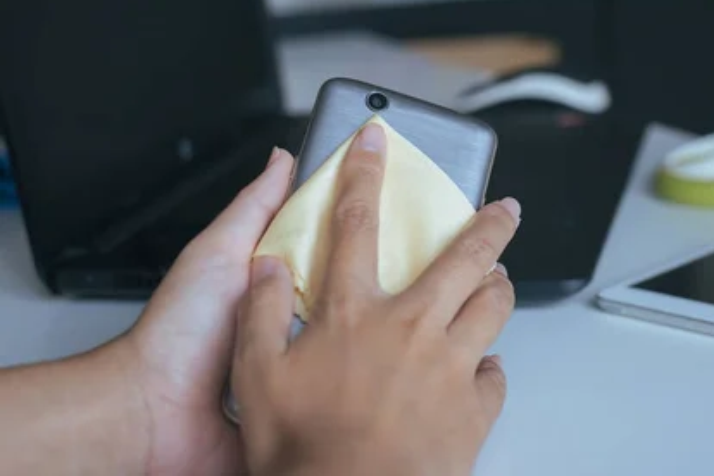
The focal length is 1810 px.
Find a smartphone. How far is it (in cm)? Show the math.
Location: (413, 123)
Edge pixels: (223, 395), (447, 109)
Apparent span = √((447 - 223)² + (395 - 109)²) = 363 px
Actual span ≈ 14.5 cm
Depth = focal length × actual span / apparent span = 1810 × 14.5 / 363 = 72.3 cm
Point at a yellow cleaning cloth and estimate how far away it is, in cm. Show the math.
Location: (399, 226)
Edge pixels: (256, 254), (459, 190)
Apparent span = √((459 - 256)² + (254 - 190)²) = 213 px
Actual span ≈ 8.2 cm
Depth = focal length × actual span / apparent span = 1810 × 8.2 / 213 = 69.7 cm
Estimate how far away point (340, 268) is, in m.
0.661
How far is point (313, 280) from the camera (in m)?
0.676
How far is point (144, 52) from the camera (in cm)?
92.8
